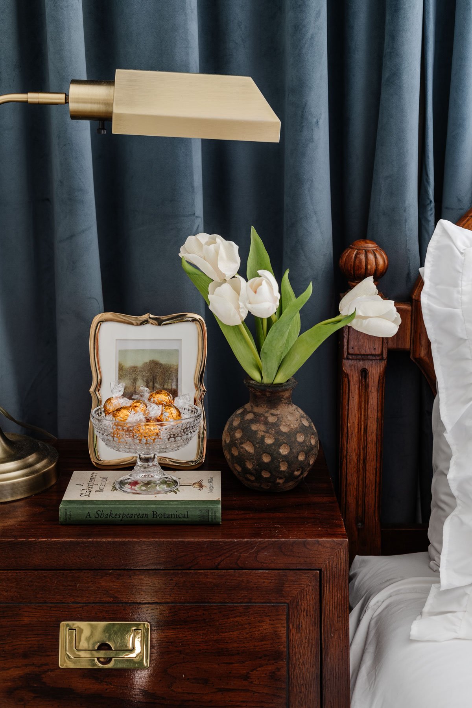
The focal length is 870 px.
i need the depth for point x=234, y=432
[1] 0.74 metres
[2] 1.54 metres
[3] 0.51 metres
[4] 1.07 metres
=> 4
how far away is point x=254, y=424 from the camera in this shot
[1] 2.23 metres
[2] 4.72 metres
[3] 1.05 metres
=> 3
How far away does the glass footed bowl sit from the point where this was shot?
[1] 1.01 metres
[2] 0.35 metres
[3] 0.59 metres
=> 1
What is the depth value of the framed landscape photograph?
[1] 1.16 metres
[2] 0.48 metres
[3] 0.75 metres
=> 1
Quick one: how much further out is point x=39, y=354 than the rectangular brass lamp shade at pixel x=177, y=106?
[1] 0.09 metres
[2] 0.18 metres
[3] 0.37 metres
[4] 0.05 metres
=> 3
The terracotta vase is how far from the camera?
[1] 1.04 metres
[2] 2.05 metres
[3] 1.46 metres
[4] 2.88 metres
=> 1
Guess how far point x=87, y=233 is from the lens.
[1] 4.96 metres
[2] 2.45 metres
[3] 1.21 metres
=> 3
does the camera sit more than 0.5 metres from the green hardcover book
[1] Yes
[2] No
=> 1
